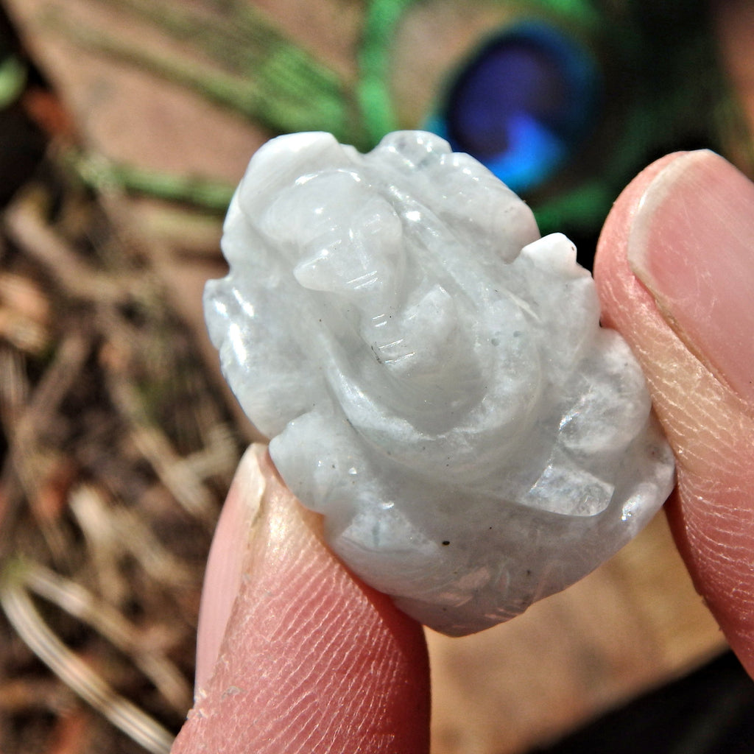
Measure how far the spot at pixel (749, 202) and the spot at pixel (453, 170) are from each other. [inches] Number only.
0.6
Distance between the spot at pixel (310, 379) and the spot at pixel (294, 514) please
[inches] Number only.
0.3
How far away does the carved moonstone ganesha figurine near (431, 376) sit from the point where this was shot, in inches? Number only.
2.3
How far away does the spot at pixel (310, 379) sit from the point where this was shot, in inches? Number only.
2.4
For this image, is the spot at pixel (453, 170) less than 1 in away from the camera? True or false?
false
